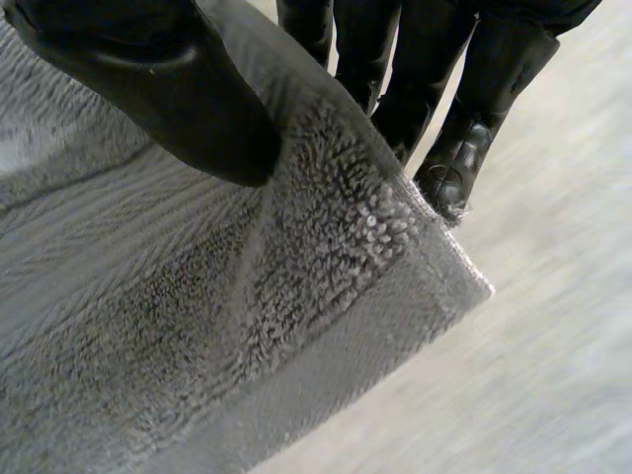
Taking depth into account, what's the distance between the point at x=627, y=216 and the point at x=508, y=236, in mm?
159
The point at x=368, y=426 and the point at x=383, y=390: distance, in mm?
51
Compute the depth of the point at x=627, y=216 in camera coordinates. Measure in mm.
509
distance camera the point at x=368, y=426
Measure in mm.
513
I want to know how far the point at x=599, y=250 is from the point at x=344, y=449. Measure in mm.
430
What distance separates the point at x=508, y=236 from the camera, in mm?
514
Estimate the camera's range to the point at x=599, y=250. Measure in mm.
509
